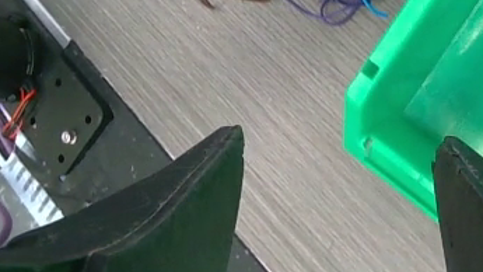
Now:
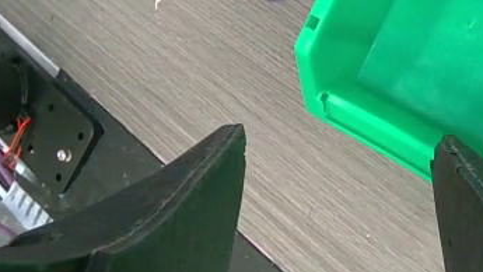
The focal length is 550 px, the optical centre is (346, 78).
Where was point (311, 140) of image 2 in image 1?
[341, 170]
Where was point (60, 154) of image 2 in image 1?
[65, 136]
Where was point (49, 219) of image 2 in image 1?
[48, 200]
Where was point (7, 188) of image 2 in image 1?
[6, 157]
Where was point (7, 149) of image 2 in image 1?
[9, 118]
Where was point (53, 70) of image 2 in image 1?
[64, 40]
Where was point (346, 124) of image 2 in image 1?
[388, 172]
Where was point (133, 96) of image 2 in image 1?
[149, 84]
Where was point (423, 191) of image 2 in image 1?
hidden
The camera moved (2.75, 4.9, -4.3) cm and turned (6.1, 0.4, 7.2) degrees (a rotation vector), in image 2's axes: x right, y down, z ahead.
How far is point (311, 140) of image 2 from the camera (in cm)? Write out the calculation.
Match in image 1: (341, 170)
Lens distortion: small
Without the rotation = (341, 170) rotated by (-6.1, -0.4, -7.2) degrees = (353, 232)
Disparity in y = 232 - 140 = 92 px
Pixels from centre = 232 - 78 = 154 px
Depth = (focal length × move down - pixels from centre × move ahead) / disparity = (550 × 4.9 - 154 × (-4.3)) / 92 = (2695 - (-662.2)) / 92 = 3357.2 / 92 = 36.5 cm
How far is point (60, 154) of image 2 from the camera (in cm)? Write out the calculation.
Match in image 1: (65, 136)
Lens distortion: small
Without the rotation = (65, 136) rotated by (-6.1, -0.4, -7.2) degrees = (68, 232)
Disparity in y = 232 - 154 = 78 px
Pixels from centre = 232 - 78 = 154 px
Depth = (focal length × move down - pixels from centre × move ahead) / disparity = (550 × 4.9 - 154 × (-4.3)) / 78 = (2695 - (-662.2)) / 78 = 3357.2 / 78 = 43.0 cm
